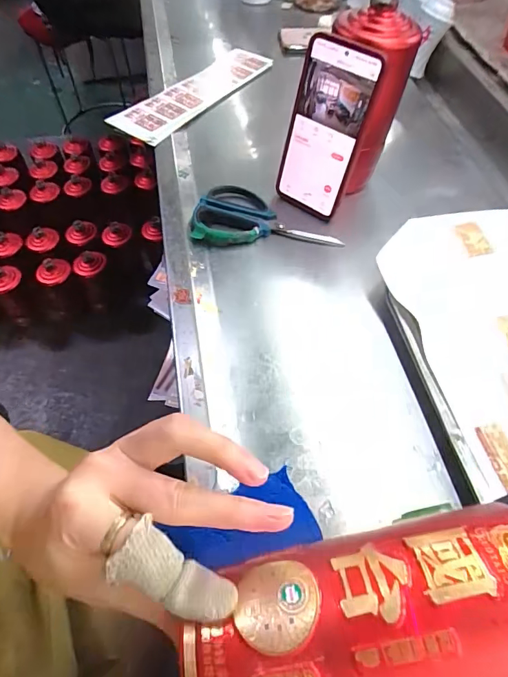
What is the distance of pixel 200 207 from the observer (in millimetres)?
484

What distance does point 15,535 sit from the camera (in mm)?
243

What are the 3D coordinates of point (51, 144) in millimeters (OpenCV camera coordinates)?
(-605, -579, 1262)

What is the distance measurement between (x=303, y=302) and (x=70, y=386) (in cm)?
73.4

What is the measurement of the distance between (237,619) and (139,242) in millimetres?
1108

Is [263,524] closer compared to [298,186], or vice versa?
[263,524]

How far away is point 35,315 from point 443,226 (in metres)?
0.959

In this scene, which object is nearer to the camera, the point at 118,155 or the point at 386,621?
the point at 386,621

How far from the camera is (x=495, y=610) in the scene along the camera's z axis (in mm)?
179

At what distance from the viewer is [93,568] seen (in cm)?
21.6

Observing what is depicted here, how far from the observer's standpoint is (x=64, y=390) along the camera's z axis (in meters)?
1.040

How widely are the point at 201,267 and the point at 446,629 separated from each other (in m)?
0.359

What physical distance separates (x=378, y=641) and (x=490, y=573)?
5.4 cm

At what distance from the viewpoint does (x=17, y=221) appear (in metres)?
1.168

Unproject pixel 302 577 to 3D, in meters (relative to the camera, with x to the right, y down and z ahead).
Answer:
(0.022, 0.109, 0.202)

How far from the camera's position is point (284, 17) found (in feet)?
2.952

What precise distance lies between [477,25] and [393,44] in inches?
19.14

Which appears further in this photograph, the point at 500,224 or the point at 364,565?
the point at 500,224

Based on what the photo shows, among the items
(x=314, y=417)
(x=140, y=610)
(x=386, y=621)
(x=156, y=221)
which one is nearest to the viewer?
(x=386, y=621)

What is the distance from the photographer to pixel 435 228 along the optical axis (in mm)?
448

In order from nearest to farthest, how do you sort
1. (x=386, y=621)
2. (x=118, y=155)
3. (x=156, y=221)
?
(x=386, y=621)
(x=156, y=221)
(x=118, y=155)

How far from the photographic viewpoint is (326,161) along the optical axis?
461 millimetres

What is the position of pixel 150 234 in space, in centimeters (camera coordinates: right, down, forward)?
(-26.1, -26.2, 107.6)
